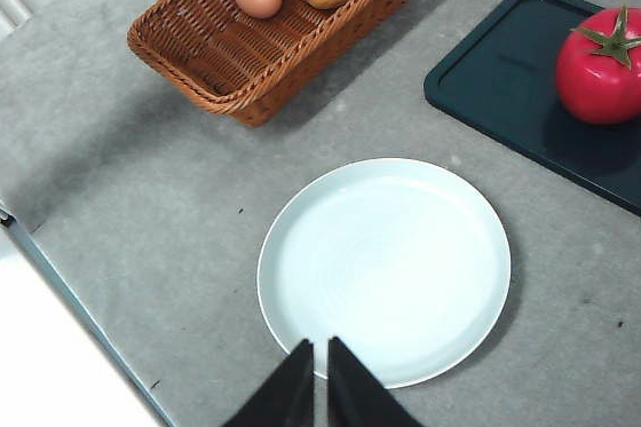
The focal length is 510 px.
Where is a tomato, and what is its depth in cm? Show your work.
Pixel: (615, 63)
Endpoints: (614, 8), (614, 123)
Apparent size = 123 − 8 = 115 px
True size ≈ 8.1 cm
Depth = focal length × true size / apparent size = 510 × 8.1 / 115 = 35.9 cm
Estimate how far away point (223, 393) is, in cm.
37.6
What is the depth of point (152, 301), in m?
0.431
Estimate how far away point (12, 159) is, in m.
0.568
